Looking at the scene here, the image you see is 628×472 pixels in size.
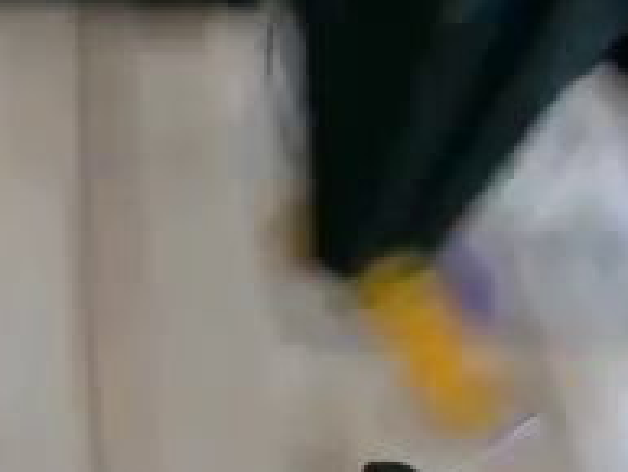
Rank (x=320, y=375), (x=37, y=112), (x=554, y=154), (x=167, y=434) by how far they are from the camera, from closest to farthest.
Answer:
(x=167, y=434), (x=320, y=375), (x=37, y=112), (x=554, y=154)

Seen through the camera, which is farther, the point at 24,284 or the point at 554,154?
the point at 554,154

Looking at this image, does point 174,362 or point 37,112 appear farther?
point 37,112

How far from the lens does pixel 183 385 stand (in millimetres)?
464

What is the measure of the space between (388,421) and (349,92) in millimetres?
340

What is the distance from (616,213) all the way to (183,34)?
0.831 ft

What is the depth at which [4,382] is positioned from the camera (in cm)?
43.9

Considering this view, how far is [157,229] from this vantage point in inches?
20.35

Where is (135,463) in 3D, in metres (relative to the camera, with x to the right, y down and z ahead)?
(-0.074, 0.095, 0.433)

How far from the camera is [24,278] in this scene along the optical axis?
18.77 inches

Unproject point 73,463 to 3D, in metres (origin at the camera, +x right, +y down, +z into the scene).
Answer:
(-0.099, 0.094, 0.425)

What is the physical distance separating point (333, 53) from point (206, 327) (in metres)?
0.336

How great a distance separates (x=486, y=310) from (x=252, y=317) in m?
0.118

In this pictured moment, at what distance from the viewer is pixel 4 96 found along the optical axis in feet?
1.790

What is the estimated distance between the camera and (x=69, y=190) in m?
0.517

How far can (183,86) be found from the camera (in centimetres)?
58.5

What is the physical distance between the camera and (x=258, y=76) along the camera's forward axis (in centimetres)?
60.5

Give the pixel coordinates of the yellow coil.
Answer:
(431, 346)
